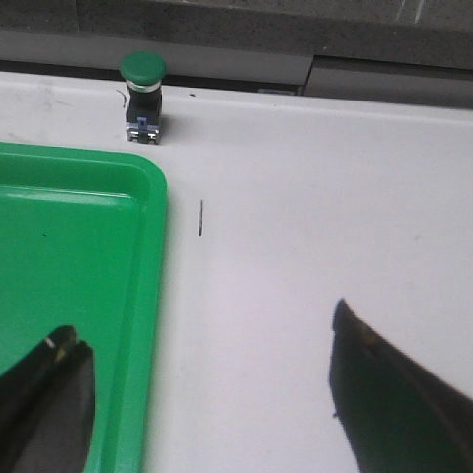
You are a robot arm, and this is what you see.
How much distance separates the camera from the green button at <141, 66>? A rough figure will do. Roughly 40 centimetres.
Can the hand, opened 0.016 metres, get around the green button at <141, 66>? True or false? False.
